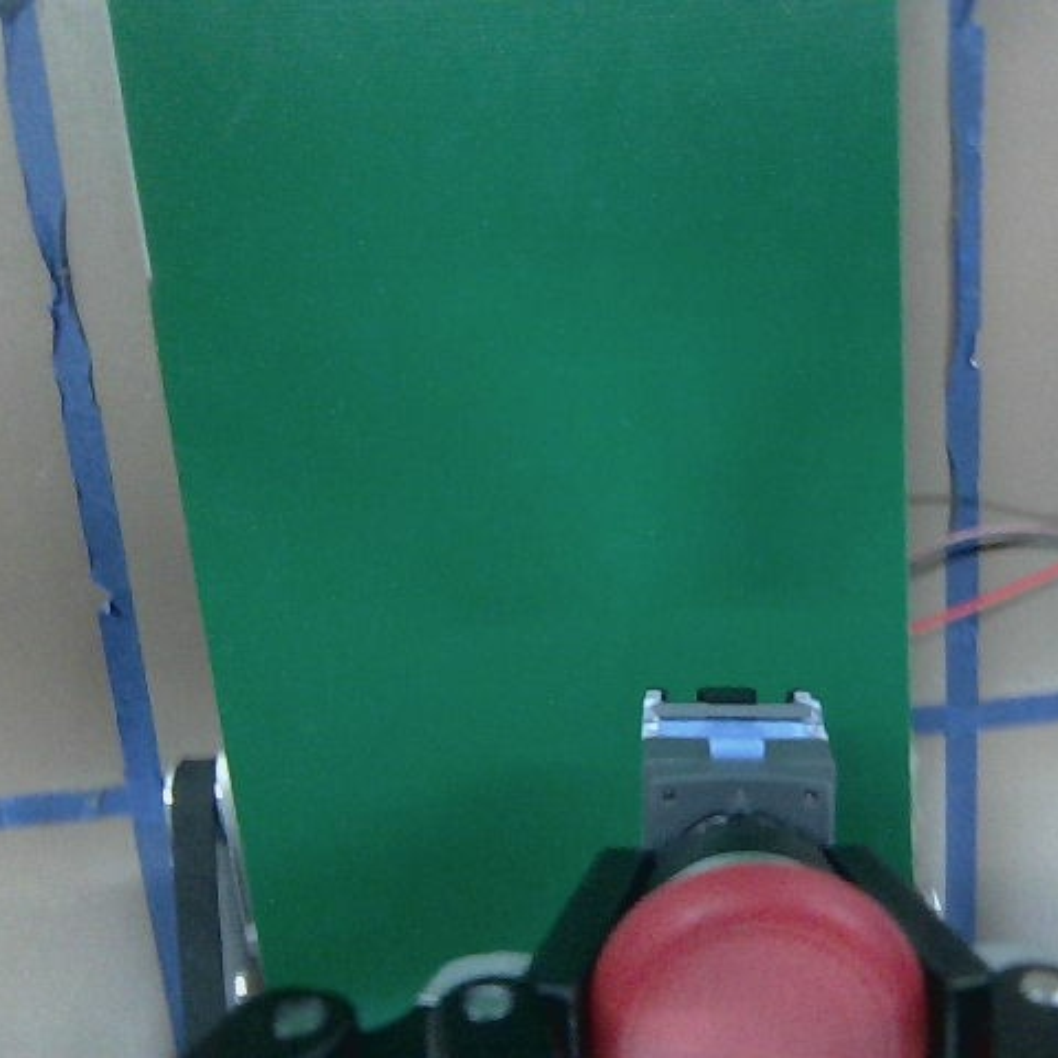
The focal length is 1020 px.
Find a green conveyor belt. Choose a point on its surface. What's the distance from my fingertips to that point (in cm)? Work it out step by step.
Where the fingertips would meet: pixel (734, 905), depth: about 16.0 cm
Green conveyor belt: pixel (527, 307), depth: about 20.3 cm
Ahead = object depth - fingertip depth = 20.3 - 16.0 = 4.3 cm
Right of the fingertips: about -3.8 cm
Down from the fingertips: about -10.3 cm
Total distance = sqrt(ahead^2 + right^2 + down^2) = sqrt(4.3^2 + (-3.8)^2 + (-10.3)^2) = 11.8 cm
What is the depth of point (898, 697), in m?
0.225
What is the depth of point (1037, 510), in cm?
29.4
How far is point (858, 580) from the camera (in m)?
0.219
